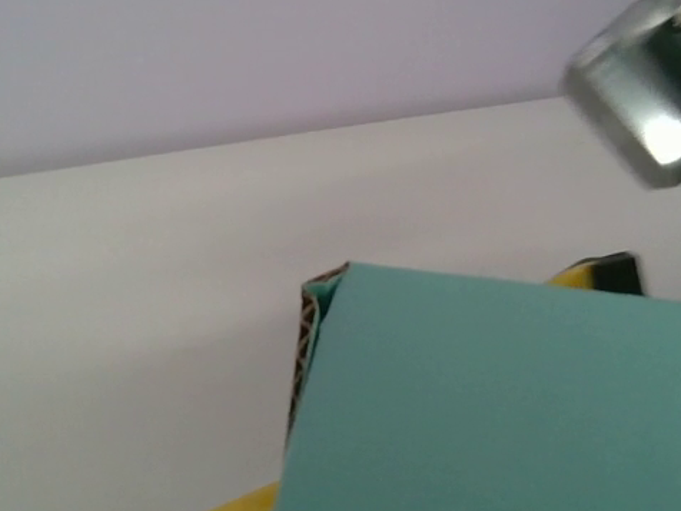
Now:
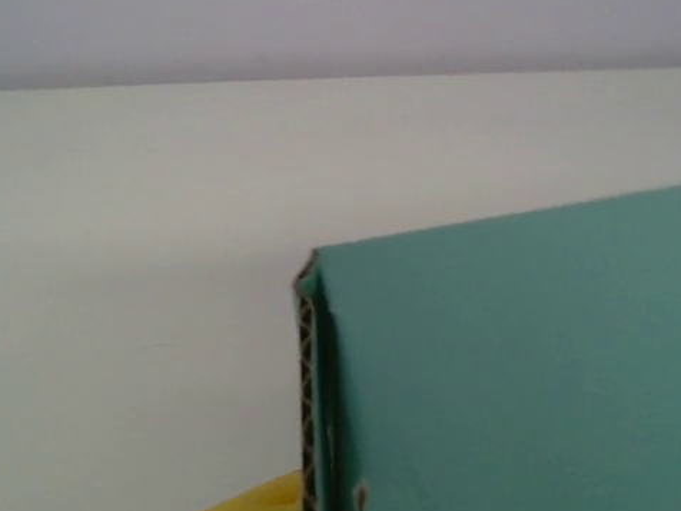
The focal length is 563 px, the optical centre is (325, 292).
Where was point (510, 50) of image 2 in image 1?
[205, 113]
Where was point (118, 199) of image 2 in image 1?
out of view
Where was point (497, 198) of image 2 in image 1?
[195, 274]
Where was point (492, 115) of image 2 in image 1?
[191, 183]
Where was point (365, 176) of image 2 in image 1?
[48, 276]
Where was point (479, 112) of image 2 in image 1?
[178, 182]
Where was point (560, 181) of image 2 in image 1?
[259, 244]
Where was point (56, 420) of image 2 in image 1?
out of view
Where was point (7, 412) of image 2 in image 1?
out of view
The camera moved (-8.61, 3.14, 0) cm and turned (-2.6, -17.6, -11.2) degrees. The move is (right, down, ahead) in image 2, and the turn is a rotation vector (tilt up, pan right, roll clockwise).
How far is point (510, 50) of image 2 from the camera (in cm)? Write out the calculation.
In image 1: (205, 113)
Lens distortion: small
Without the rotation = (205, 113) rotated by (2.6, 17.6, 11.2) degrees = (418, 83)
Parallax in x = 418 - 510 = -92 px
Pixels from centre = 418 - 325 = 93 px
Depth = (focal length · move right - pixels from centre · move ahead) / parallax = (563 · (-8.61) - 93 · 0) / (-92) = (-4847.43 - 0) / (-92) = -4847.43 / (-92) = 52.7 cm
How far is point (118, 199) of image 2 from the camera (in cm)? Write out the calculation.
In image 1: out of view, so can't triangulate
Depth ≈ 37.5 cm
